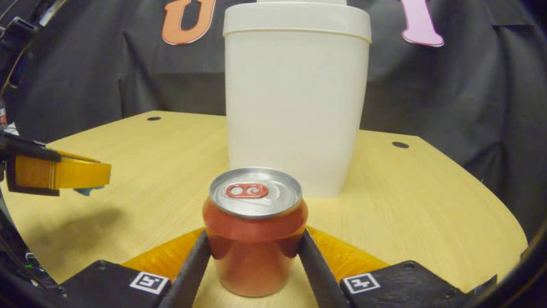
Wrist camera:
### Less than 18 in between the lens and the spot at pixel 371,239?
Yep

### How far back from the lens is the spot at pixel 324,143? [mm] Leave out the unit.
275

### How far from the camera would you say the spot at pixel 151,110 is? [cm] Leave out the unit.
89.5

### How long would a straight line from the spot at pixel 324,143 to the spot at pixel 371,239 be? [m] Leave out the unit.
0.157

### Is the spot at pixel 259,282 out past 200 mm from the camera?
Nope

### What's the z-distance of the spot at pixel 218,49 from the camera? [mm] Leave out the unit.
715

